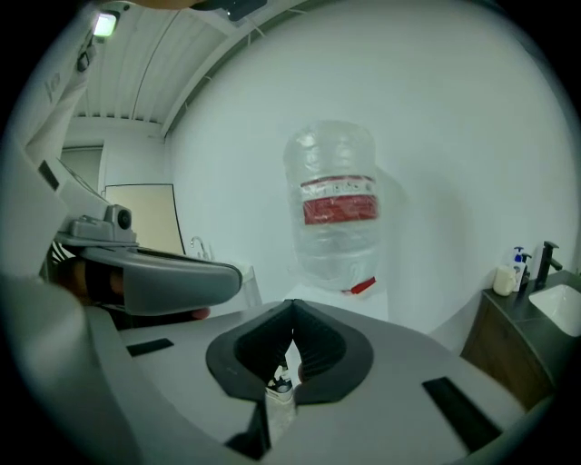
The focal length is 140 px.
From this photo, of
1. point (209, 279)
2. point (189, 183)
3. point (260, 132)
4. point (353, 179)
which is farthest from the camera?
point (189, 183)

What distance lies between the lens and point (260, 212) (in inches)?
28.17

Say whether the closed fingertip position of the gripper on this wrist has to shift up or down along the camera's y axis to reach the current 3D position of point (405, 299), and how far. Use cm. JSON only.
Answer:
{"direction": "down", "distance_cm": 20.8}

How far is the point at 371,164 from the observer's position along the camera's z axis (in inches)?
11.50

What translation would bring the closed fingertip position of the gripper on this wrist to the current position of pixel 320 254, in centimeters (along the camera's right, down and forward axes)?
(7.3, 0.2, 20.8)

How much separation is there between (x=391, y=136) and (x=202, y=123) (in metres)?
1.51

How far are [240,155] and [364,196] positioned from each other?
774 mm

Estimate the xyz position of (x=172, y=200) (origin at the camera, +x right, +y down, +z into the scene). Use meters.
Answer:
(-1.582, -0.412, 1.450)

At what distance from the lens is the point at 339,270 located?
302mm

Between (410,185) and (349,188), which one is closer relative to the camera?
(349,188)

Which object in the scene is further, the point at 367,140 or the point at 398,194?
the point at 398,194

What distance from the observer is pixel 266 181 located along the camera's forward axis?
2.205ft

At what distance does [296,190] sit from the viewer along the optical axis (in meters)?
0.33

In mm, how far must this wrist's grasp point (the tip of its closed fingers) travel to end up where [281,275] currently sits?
624

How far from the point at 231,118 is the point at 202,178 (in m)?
0.54

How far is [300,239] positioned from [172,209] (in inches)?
76.40

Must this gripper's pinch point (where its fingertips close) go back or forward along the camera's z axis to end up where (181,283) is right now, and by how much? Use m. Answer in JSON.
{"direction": "back", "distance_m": 0.042}

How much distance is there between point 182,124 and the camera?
49.29 inches

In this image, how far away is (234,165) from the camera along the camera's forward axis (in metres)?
0.78

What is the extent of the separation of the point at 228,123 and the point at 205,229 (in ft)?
2.80

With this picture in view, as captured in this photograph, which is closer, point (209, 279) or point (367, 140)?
point (209, 279)

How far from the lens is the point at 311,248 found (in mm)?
326

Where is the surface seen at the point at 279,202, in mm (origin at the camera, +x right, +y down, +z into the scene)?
(-61, -141, 650)

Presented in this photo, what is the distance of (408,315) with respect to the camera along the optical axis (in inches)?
15.76

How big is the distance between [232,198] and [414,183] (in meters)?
0.92

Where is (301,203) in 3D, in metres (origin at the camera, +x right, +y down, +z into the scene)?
(0.024, -0.066, 0.325)

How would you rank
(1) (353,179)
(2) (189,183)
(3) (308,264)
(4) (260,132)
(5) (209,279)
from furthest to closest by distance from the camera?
(2) (189,183) → (4) (260,132) → (3) (308,264) → (1) (353,179) → (5) (209,279)
